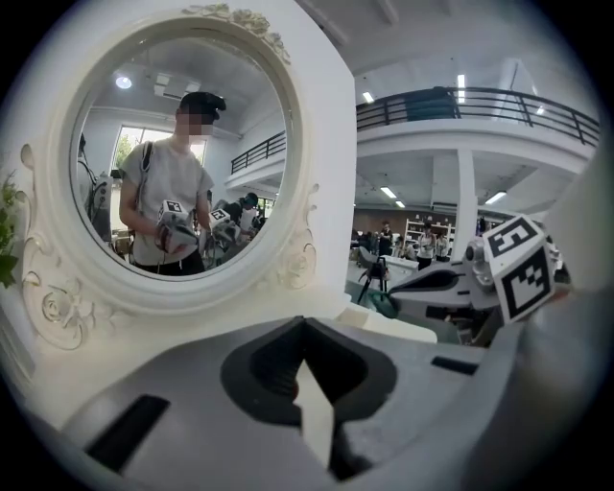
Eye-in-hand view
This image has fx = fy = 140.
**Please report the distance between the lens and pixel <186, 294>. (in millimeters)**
Roughly 192 millimeters

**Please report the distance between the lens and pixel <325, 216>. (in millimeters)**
Roughly 468 millimeters

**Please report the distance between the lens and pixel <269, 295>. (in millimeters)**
Roughly 340 millimeters

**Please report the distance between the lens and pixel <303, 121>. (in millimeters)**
Roughly 308 millimeters

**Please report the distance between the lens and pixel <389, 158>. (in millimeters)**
Roughly 2338 millimeters

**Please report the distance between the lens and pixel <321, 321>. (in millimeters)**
Roughly 99 millimeters

